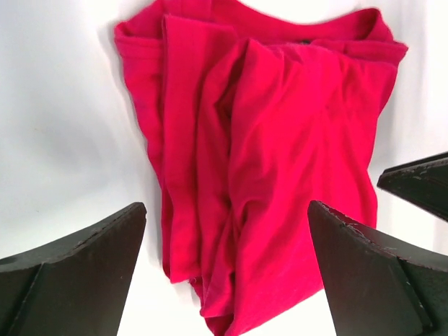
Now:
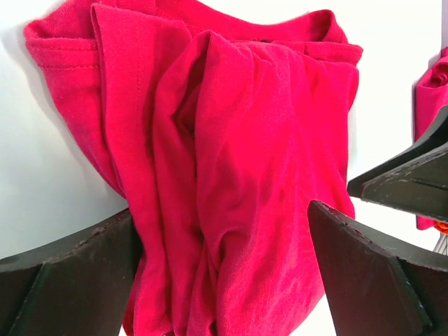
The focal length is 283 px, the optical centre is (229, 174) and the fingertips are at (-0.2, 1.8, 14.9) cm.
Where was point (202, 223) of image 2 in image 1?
[231, 191]
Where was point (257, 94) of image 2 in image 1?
[286, 90]
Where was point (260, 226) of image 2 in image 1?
[280, 201]
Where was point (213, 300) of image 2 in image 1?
[234, 254]
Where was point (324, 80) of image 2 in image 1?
[357, 78]
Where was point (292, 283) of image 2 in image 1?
[307, 254]
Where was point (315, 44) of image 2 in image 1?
[355, 43]
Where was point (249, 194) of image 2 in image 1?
[273, 172]
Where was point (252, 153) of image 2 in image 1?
[277, 139]
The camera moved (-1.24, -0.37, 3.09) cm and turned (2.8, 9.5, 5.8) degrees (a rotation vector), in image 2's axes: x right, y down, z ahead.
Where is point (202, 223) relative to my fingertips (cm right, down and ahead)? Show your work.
Match in image 1: (231, 191)
Lens distortion: small
Without the rotation = (231, 191) rotated by (-2.8, -9.5, -5.8) degrees = (186, 207)
Shift in x = 186 − 202 = -16 px
Pixels from centre = 186 − 229 = -43 px
Depth = (focal length × move right − pixels from centre × move ahead) ÷ shift = (283 × (-1.24) − (-43) × 3.09) ÷ (-16) = (-350.92 − (-132.87)) ÷ (-16) = -218.05 ÷ (-16) = 13.6 cm
Right of the camera = (x − centre x) × depth ÷ focal length = (202 − 229) × 13.6 ÷ 283 = -1.3 cm
Down from the camera = (y − centre y) × depth ÷ focal length = (223 − 174) × 13.6 ÷ 283 = 2.4 cm
From the fingertips = (right, down, depth) − fingertips = (-1.3, 2.4, 13.6) − (-0.2, 1.8, 14.9) = (-1.1, 0.6, -1.3) cm
Between the fingers? yes
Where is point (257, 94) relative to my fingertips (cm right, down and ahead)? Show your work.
Match in image 1: (286, 90)
Lens distortion: small
Without the rotation = (286, 90) rotated by (-2.8, -9.5, -5.8) degrees = (230, 103)
Shift in x = 230 − 257 = -27 px
Pixels from centre = 230 − 229 = 1 px
Depth = (focal length × move right − pixels from centre × move ahead) ÷ shift = (283 × (-1.24) − 1 × 3.09) ÷ (-27) = (-350.92 − 3.09) ÷ (-27) = -354.01 ÷ (-27) = 13.1 cm
Right of the camera = (x − centre x) × depth ÷ focal length = (257 − 229) × 13.1 ÷ 283 = 1.3 cm
Down from the camera = (y − centre y) × depth ÷ focal length = (94 − 174) × 13.1 ÷ 283 = -3.7 cm
From the fingertips = (right, down, depth) − fingertips = (1.3, -3.7, 13.1) − (-0.2, 1.8, 14.9) = (1.5, -5.5, -1.8) cm
Between the fingers? no
